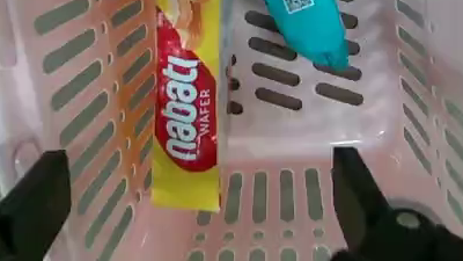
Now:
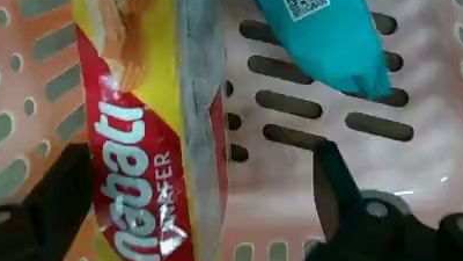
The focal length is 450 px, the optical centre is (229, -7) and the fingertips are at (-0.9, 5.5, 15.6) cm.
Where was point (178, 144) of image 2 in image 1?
[215, 86]
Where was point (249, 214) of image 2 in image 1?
[241, 151]
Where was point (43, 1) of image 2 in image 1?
out of view
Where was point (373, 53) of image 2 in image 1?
[339, 40]
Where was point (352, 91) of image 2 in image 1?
[323, 64]
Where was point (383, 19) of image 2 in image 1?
[348, 17]
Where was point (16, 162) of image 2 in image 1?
[103, 93]
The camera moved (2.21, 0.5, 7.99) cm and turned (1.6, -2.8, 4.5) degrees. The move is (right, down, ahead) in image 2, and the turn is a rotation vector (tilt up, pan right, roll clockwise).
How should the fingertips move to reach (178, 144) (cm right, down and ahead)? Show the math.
Same point in image 1: (215, 86)
Lens distortion: small
Corrected for the turn = (215, 86) rotated by (-1.6, 2.8, -4.5) degrees = (245, 99)
Disparity in x = 245 - 178 = 67 px
Pixels from centre = 245 - 229 = 16 px
Depth = (focal length · move right - pixels from centre · move ahead) / disparity = (450 · 2.21 - 16 · 7.99) / 67 = (994.5 - 127.84) / 67 = 866.66 / 67 = 12.9 cm
Right of the camera = (x - centre x) · depth / focal length = (178 - 229) · 12.9 / 450 = -1.5 cm
Down from the camera = (y - centre y) · depth / focal length = (144 - (-7)) · 12.9 / 450 = 4.3 cm
Offset = (right, down, depth) - fingertips = (-1.5, 4.3, 12.9) - (-0.9, 5.5, 15.6) = (-0.6, -1.2, -2.7) cm
Between the fingers? maybe
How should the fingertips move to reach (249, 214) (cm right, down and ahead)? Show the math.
Same point in image 1: (241, 151)
Lens distortion: small
Corrected for the turn = (241, 151) rotated by (-1.6, 2.8, -4.5) degrees = (276, 163)
Disparity in y = 163 - 214 = -51 px
Pixels from centre = 163 - (-7) = 170 px
Depth = (focal length · move down - pixels from centre · move ahead) / disparity = (450 · 0.5 - 170 · 7.99) / (-51) = (225 - 1358.3) / (-51) = -1133.3 / (-51) = 22.2 cm
Right of the camera = (x - centre x) · depth / focal length = (249 - 229) · 22.2 / 450 = 1.0 cm
Down from the camera = (y - centre y) · depth / focal length = (214 - (-7)) · 22.2 / 450 = 10.9 cm
Offset = (right, down, depth) - fingertips = (1.0, 10.9, 22.2) - (-0.9, 5.5, 15.6) = (1.9, 5.4, 6.6) cm
Between the fingers? no
